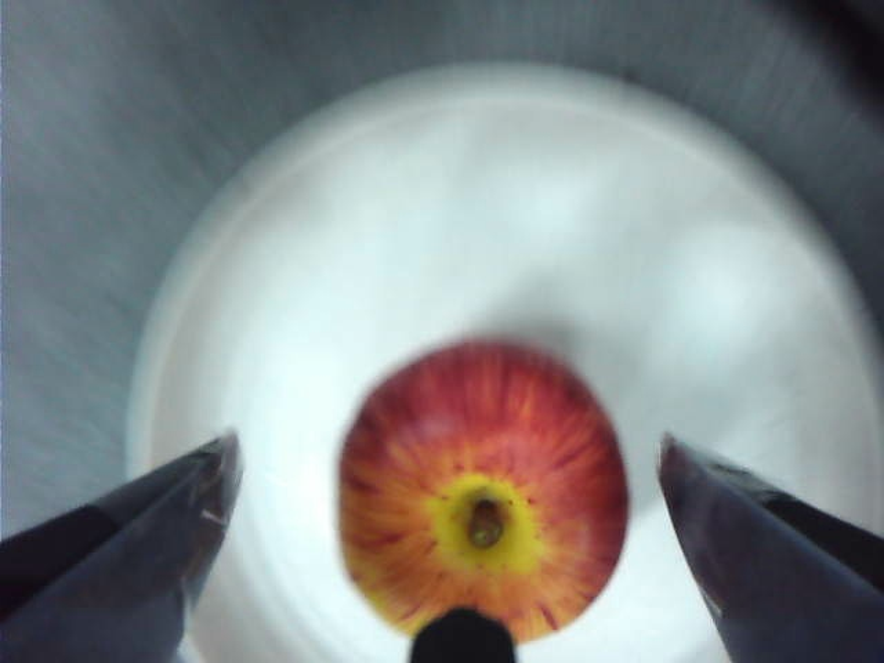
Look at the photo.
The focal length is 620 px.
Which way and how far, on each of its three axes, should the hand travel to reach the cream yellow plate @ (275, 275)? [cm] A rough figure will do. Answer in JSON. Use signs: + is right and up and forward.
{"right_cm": -6, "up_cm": 2, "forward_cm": 7}
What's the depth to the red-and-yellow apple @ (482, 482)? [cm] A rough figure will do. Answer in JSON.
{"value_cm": 12}
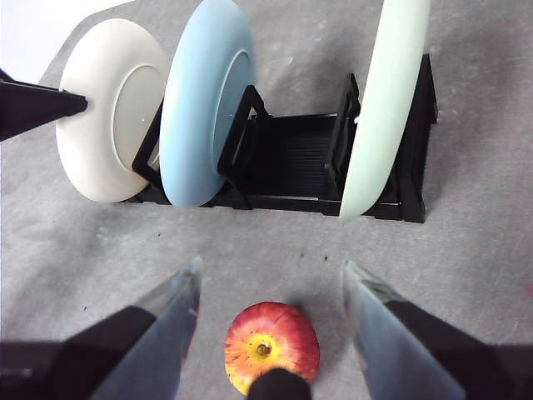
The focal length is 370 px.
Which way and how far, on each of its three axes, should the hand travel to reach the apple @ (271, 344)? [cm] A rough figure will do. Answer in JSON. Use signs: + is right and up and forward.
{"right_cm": 0, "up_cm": -12, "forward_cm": 10}
